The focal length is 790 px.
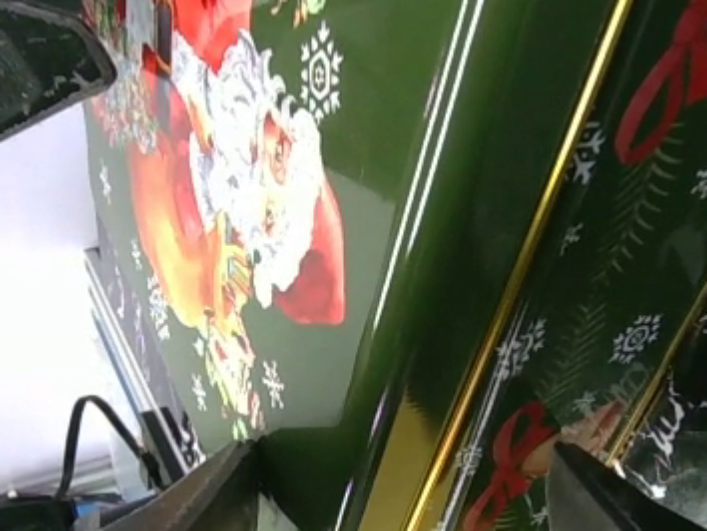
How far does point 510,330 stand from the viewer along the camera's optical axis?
0.104m

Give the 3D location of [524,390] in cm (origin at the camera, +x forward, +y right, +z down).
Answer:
(11.4, 2.5, 1.9)

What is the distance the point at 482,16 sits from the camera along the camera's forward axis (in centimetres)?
7.8

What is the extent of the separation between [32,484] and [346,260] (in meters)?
0.896

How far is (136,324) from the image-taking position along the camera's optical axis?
0.609m

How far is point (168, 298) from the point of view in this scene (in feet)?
0.601

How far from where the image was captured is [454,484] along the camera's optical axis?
0.121 m

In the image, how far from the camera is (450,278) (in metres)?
0.093

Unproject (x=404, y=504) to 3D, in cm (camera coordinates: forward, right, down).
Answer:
(11.8, 0.8, 3.7)

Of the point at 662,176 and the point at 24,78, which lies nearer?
the point at 662,176

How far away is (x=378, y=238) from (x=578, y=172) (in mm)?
25

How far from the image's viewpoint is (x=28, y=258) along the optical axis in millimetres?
740

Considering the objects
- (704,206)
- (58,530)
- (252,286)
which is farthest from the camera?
(58,530)

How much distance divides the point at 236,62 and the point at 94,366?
76.9cm

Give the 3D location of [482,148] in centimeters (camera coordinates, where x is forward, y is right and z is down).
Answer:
(8.4, 1.4, -1.2)

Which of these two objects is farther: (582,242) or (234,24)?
(234,24)

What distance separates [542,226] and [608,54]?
2.1 centimetres

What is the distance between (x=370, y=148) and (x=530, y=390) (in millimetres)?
45

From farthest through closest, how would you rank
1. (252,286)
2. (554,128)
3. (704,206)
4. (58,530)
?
(58,530)
(252,286)
(704,206)
(554,128)

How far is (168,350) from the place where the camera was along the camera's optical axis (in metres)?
0.189

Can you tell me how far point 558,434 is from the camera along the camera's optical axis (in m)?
0.128

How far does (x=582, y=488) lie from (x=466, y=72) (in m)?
0.062

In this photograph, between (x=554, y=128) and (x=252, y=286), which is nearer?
(x=554, y=128)
